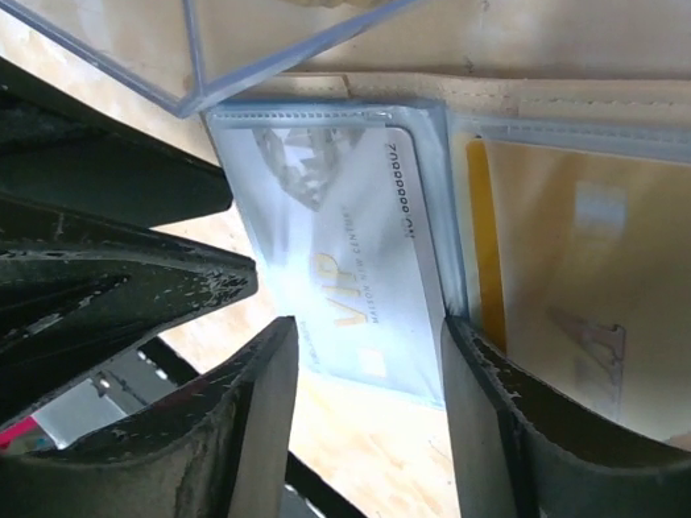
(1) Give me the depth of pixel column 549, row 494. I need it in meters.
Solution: ~0.059 m
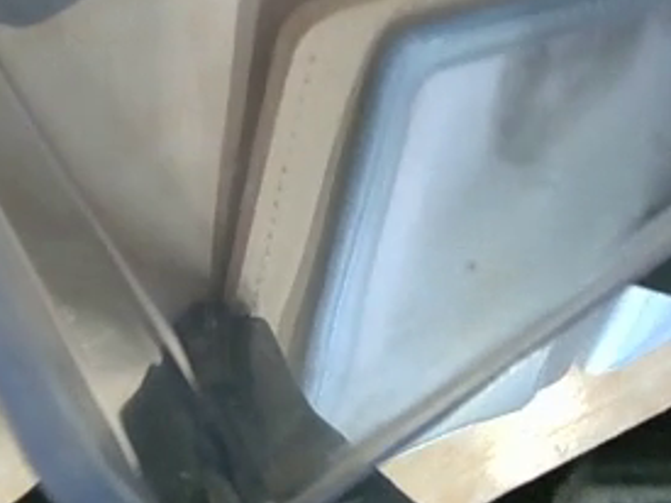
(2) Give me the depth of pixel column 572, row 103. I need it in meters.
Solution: ~0.156 m
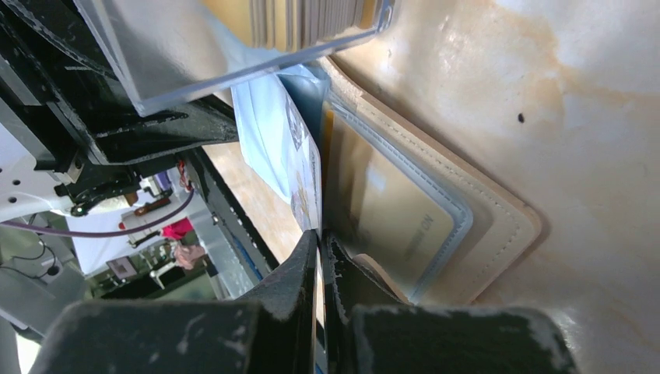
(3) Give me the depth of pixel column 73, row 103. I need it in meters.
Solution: ~0.164 m
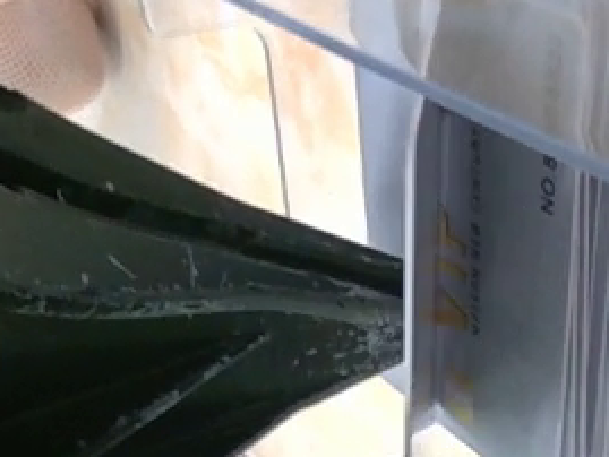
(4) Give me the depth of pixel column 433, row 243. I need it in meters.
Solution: ~0.154 m
